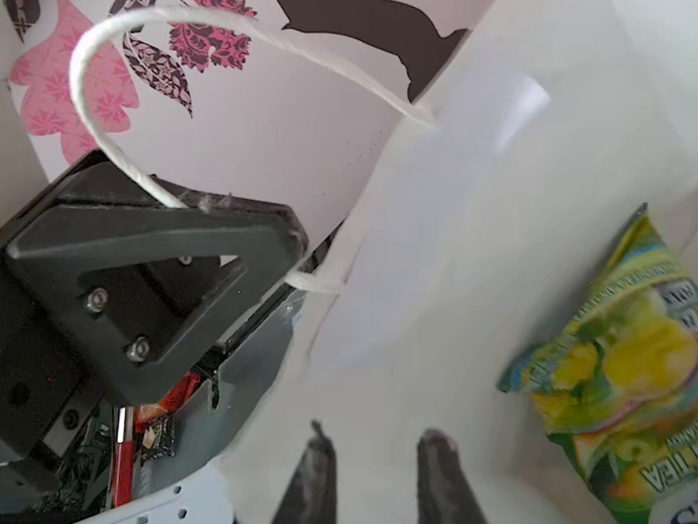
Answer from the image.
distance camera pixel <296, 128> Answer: 57.4 cm
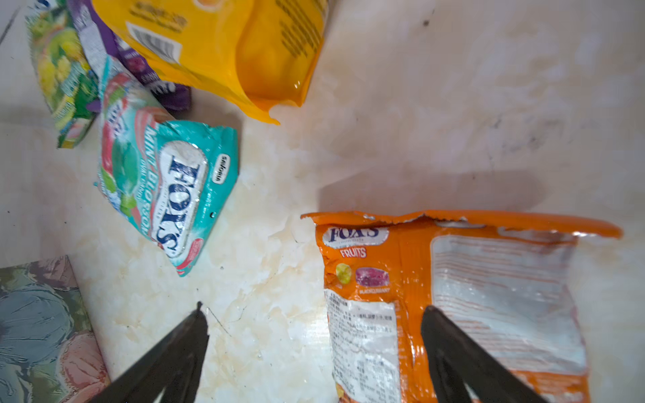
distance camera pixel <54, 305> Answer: 28.6 cm
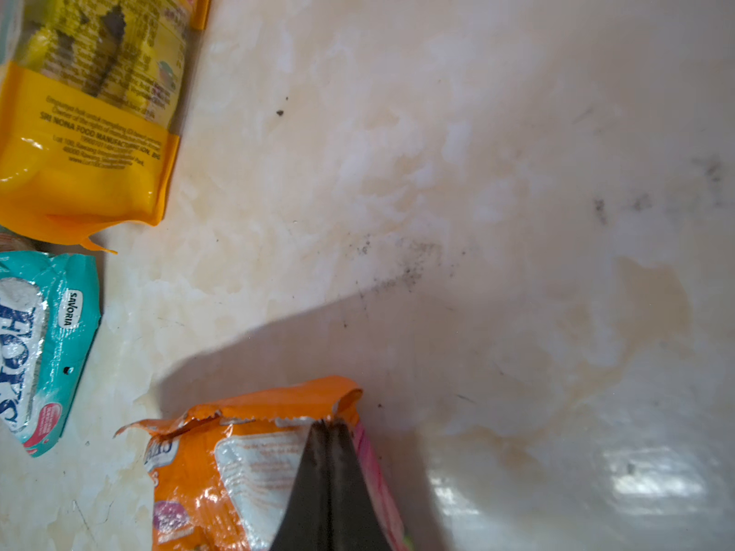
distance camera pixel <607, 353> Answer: 9.3 cm
